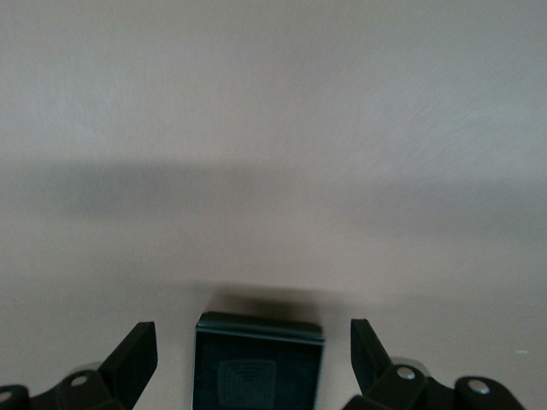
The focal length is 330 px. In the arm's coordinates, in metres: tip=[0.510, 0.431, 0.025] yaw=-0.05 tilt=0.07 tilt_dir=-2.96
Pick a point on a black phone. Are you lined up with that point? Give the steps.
Black phone: at (259, 363)
Spot straight below the gripper: (259, 302)
Offset right in the image: about 0.001 m
Offset up in the image: about -0.028 m
Image right, in the arm's axes = (cos(yaw), sin(yaw)) = (cos(-0.05), sin(-0.05)) = (0.999, -0.050)
Image up, in the arm's axes = (-sin(yaw), cos(yaw)) = (0.050, 0.999)
Move = offset right * image right + offset up * image up = 0.001 * (0.999, -0.050) + (-0.028) * (0.050, 0.999) = (0.000, -0.028) m
Target = tip + move = (0.510, 0.431) + (0.000, -0.028) = (0.510, 0.403) m
Distance to move = sqrt(0.000^2 + (-0.028)^2) = 0.028 m
Lined up (within 0.02 m)? 0.028 >= 0.02, so no
